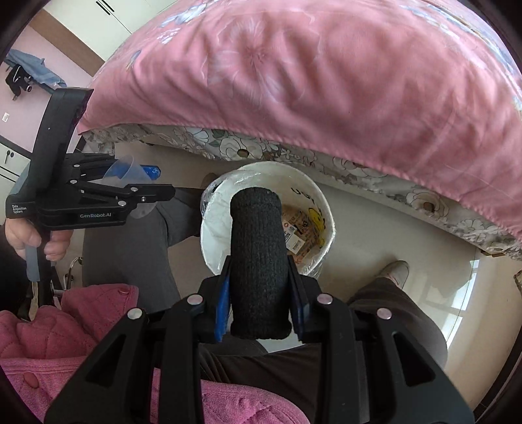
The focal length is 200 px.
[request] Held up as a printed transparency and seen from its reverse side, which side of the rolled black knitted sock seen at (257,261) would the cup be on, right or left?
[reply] Right.
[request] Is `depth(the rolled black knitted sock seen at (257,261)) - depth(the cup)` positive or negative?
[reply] Negative.
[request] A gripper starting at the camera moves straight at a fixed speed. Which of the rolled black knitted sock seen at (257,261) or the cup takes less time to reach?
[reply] The rolled black knitted sock.
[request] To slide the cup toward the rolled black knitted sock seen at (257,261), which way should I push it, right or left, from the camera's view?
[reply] Right.
